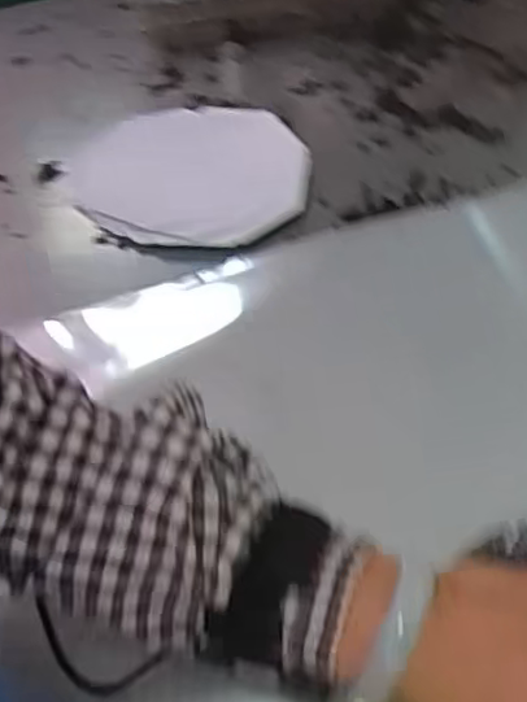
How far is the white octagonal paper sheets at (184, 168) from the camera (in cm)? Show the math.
Edges: (59, 176), (310, 176)
True span ≈ 21.3 cm
Span in pixels = 310 - 59 = 251 px
Focal length ≈ 810 px
Depth = focal length × true span / span in pixels = 810 × 21.3 / 251 = 68.7 cm
